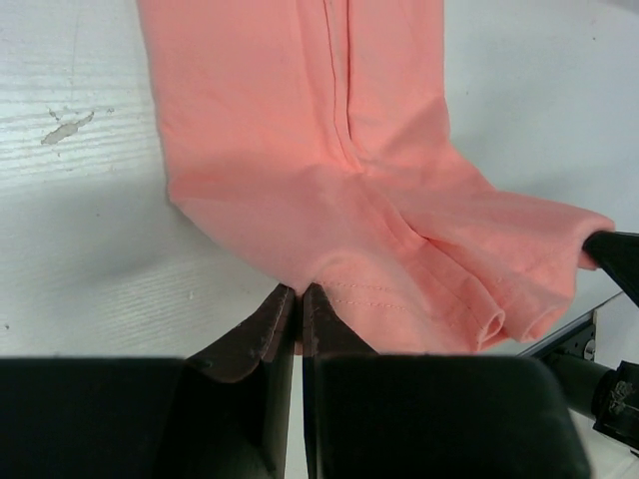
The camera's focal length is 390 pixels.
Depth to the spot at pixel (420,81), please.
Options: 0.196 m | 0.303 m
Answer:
0.303 m
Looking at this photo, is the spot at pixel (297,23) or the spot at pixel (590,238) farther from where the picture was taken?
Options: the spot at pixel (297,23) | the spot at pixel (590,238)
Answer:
the spot at pixel (297,23)
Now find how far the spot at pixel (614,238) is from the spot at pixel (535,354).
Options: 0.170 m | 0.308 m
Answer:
0.308 m
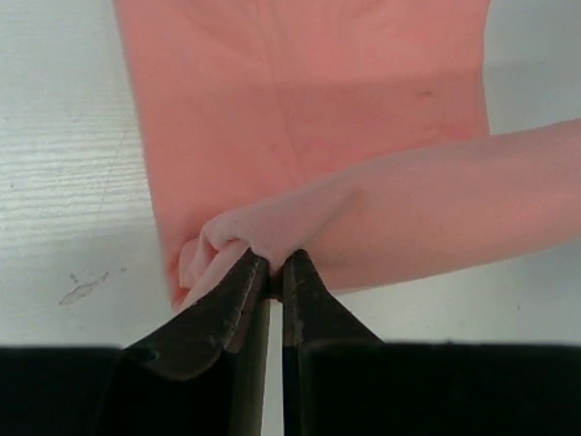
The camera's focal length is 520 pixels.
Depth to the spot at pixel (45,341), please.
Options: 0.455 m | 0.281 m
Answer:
0.281 m
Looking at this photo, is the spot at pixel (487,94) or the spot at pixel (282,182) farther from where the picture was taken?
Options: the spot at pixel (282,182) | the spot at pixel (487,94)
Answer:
the spot at pixel (487,94)
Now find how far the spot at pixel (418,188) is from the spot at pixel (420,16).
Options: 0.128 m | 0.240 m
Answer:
0.240 m
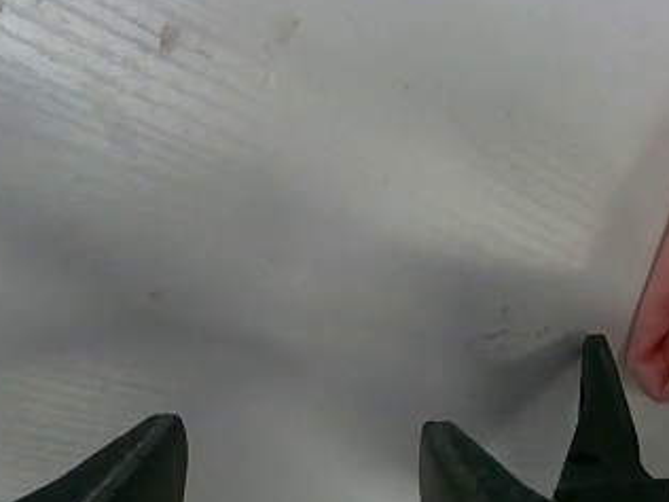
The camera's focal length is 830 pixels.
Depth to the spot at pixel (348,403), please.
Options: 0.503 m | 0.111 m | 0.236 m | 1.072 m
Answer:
0.236 m
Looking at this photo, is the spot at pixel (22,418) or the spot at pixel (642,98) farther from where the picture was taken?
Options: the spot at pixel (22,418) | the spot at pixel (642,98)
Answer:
the spot at pixel (642,98)
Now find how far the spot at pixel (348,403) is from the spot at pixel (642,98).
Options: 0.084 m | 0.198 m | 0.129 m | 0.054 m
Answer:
0.129 m
